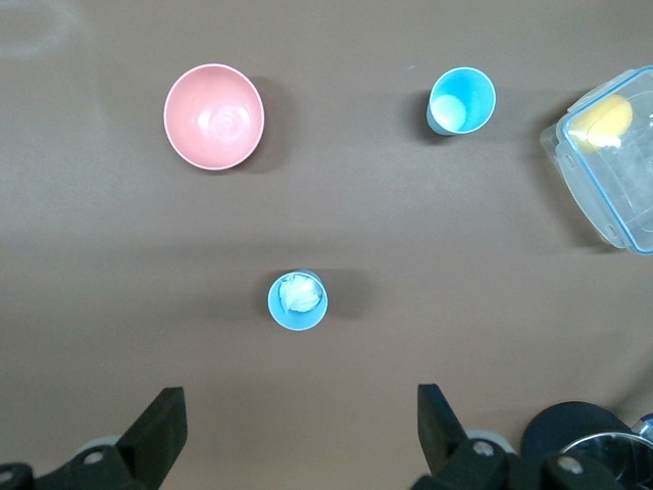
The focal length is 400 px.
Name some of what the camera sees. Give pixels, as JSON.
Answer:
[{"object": "clear container", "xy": [612, 164]}]

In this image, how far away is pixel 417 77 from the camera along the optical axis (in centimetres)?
54.1

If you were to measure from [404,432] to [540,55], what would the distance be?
574 mm

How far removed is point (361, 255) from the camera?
0.575 m

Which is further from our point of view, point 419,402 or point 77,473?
point 419,402

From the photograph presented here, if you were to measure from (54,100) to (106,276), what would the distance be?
26.9 cm

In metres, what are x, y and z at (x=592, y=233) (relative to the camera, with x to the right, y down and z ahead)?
(0.370, -0.019, 0.550)

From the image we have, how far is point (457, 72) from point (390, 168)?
0.147 metres

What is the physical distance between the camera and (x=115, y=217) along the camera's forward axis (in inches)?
23.28

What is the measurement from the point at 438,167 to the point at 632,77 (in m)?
0.240

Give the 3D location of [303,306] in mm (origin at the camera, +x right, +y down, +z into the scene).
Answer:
(-36, 86, 565)

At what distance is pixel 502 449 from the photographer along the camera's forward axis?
0.105 metres

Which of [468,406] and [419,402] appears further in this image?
[468,406]

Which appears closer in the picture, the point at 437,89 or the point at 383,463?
the point at 437,89

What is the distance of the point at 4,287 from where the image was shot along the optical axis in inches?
24.19

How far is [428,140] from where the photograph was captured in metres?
0.550

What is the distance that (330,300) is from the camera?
587 mm

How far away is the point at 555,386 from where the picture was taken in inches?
22.83
